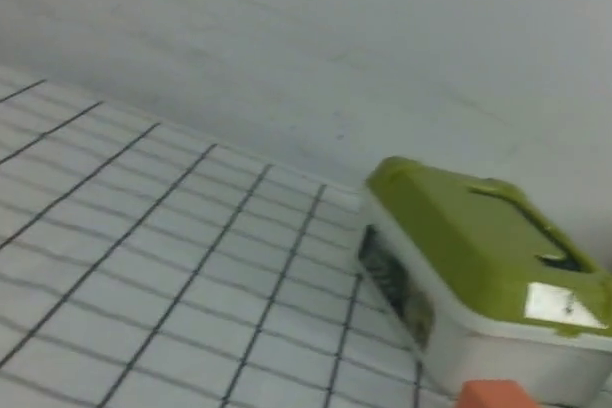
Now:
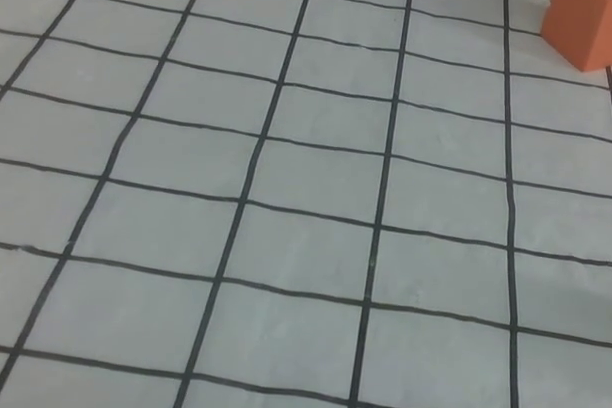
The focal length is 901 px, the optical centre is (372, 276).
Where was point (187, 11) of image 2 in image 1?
[132, 364]
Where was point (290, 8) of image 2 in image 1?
[226, 375]
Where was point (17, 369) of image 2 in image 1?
out of view
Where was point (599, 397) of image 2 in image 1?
out of view
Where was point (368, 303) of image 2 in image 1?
out of view
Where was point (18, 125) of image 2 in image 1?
out of view
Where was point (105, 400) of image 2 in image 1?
out of view
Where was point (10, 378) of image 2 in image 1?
out of view
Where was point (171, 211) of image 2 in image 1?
out of view
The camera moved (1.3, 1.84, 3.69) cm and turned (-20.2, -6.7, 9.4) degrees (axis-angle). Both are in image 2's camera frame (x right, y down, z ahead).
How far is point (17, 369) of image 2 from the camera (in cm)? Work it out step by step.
In image 1: out of view, so can't triangulate
Estimated depth ≈ 25.0 cm
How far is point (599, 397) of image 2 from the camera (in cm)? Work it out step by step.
In image 1: out of view, so can't triangulate
Estimated depth ≈ 27.7 cm
